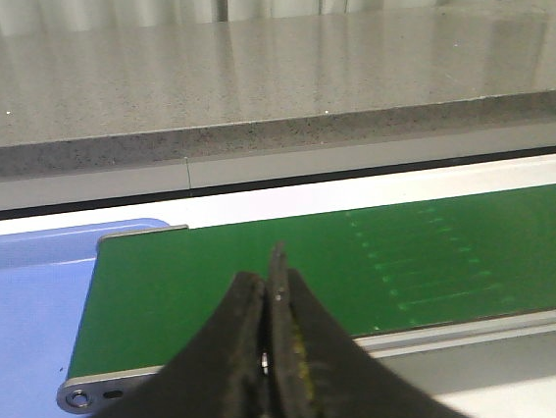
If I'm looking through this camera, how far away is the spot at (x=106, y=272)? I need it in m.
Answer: 0.376 metres
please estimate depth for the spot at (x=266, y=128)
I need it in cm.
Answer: 56.6 centimetres
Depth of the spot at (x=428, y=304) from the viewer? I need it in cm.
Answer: 34.1 centimetres
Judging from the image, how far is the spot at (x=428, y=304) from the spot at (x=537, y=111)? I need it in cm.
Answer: 40.6 centimetres
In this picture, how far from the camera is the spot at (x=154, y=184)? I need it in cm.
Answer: 58.2 centimetres
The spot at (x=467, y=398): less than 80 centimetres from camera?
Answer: Yes
